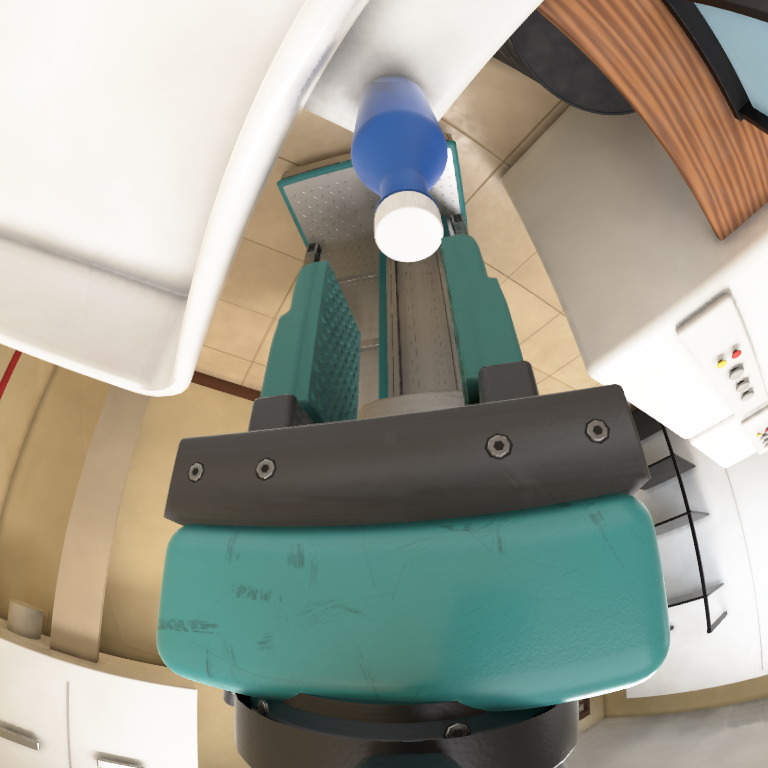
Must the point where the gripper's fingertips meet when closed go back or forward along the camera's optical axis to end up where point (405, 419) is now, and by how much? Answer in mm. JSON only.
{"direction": "back", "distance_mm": 58}

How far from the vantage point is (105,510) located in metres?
1.217

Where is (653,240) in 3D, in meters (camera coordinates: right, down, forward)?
(0.534, -0.284, 0.595)

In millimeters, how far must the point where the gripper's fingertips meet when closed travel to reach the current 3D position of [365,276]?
976

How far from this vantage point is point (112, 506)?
124.3 cm

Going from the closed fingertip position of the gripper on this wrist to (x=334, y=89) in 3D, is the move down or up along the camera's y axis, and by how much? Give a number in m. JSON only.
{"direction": "up", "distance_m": 0.253}

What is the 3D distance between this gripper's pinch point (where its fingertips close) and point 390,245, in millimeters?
56

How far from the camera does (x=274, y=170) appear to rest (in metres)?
1.133

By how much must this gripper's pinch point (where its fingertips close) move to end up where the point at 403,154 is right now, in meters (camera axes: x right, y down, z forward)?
(0.007, -0.097, 0.062)

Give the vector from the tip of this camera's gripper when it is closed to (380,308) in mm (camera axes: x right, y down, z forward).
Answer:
(-13, -160, 839)

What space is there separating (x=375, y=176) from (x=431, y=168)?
33 millimetres

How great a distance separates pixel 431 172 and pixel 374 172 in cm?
3.3

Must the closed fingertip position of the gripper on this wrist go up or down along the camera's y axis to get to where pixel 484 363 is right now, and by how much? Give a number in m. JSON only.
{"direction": "down", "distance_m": 0.027}

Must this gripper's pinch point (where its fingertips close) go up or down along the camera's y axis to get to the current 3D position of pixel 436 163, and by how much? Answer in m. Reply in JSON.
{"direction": "up", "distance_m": 0.101}

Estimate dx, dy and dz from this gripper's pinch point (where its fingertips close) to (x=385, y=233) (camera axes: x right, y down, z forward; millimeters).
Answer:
(-3, -37, 39)

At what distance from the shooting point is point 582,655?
0.131 ft

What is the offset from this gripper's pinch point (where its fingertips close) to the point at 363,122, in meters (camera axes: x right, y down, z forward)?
(-0.017, -0.139, 0.084)

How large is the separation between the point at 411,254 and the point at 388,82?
214 mm

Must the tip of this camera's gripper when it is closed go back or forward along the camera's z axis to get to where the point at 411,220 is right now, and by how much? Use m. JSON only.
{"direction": "forward", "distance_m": 0.033}

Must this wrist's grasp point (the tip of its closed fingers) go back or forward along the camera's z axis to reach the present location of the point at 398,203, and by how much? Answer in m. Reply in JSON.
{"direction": "forward", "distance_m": 0.031}
